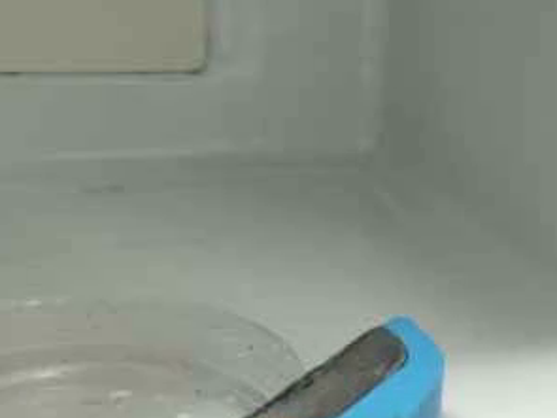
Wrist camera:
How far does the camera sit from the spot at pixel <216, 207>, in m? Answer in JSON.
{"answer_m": 0.341}
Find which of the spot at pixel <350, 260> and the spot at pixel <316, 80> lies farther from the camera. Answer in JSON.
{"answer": "spot at pixel <316, 80>"}
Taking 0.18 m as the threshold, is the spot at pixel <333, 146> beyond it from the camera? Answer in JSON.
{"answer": true}
